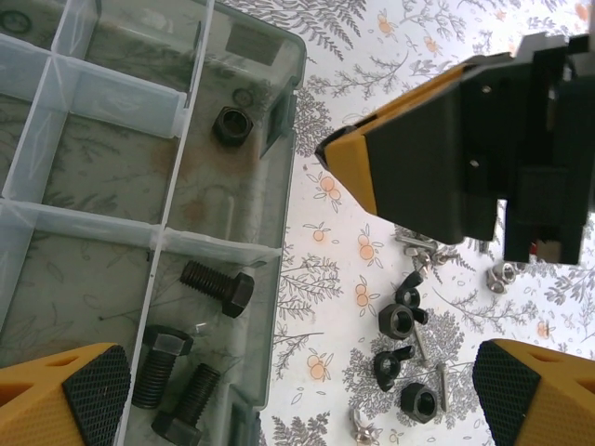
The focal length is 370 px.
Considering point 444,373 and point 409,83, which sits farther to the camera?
point 409,83

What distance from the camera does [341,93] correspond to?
311 mm

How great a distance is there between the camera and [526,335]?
338 mm

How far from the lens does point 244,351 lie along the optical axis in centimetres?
22.7

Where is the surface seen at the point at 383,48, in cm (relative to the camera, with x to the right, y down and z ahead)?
(8.5, -16.5, 34.5)

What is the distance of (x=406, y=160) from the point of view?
0.450 ft

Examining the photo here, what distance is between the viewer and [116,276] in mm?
210

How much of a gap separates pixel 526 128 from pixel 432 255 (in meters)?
0.203

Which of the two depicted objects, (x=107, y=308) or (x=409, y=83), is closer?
(x=107, y=308)

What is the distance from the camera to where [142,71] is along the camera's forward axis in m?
0.244

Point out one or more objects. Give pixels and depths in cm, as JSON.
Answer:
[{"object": "floral tabletop", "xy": [325, 232], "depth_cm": 27.4}, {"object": "smoky-grey organizer box", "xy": [284, 177], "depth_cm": 22.1}]

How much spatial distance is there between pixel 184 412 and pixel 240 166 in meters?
0.155

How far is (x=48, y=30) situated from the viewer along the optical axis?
225 millimetres

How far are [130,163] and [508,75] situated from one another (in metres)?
0.204

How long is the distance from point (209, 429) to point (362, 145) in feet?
0.600

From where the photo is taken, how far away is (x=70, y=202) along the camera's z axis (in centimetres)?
20.9

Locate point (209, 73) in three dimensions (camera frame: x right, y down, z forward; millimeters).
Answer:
(-61, -108, 263)

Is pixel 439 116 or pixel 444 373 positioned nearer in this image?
pixel 439 116
